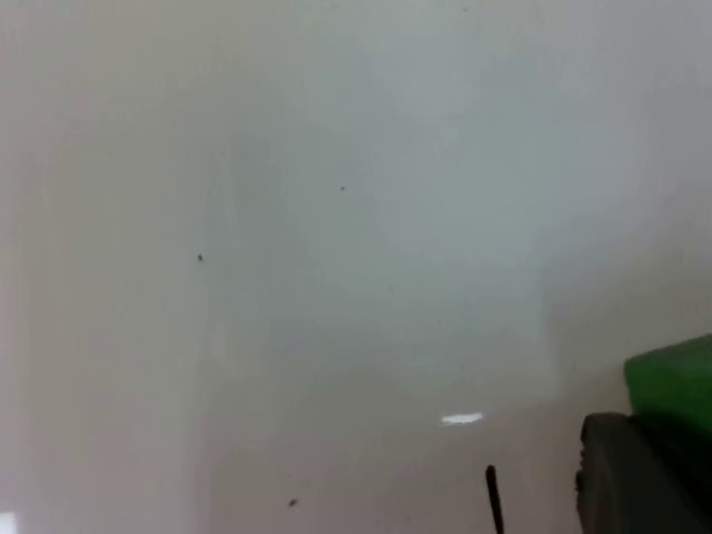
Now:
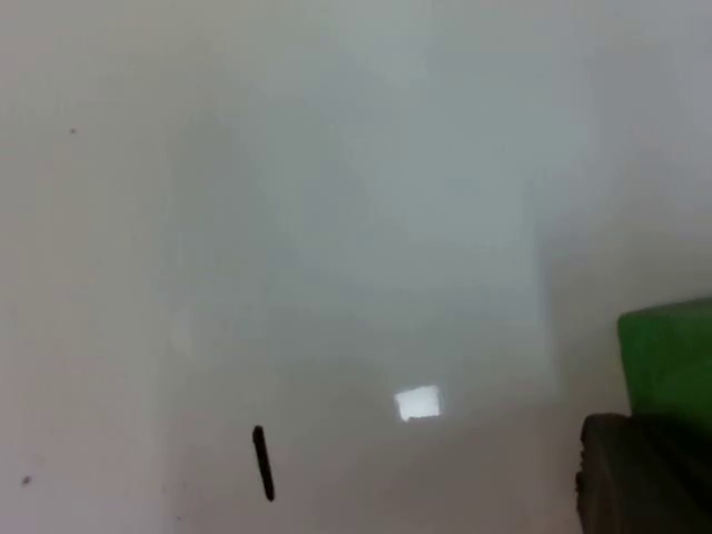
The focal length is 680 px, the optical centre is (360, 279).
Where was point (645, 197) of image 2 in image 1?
out of view
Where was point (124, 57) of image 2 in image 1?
[366, 116]
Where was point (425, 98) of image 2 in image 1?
[630, 159]
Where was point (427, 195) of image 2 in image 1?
[630, 251]
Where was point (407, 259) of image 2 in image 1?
[610, 311]
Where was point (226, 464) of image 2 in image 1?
[443, 496]
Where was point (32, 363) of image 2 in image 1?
[280, 391]
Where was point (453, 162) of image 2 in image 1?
[654, 221]
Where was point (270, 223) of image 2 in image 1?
[487, 272]
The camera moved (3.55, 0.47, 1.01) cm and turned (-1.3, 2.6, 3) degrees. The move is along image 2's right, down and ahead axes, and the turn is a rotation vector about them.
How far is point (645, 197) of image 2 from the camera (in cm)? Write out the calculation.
In image 1: out of view, so can't triangulate
Depth ~ 14.4 cm
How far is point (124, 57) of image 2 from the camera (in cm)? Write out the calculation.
In image 1: (366, 116)
Lens distortion: small
With the camera's turn undone = (366, 116) rotated by (1.3, -2.6, -3) degrees = (326, 100)
Parallax in x = 326 - 124 = 202 px
Pixels from centre = 326 - 360 = -34 px
Depth = (focal length * move right - pixels from centre * move ahead) / parallax = (680 * 3.55 - (-34) * 1.01) / 202 = (2414 - (-34.34)) / 202 = 2448.34 / 202 = 12.1 cm
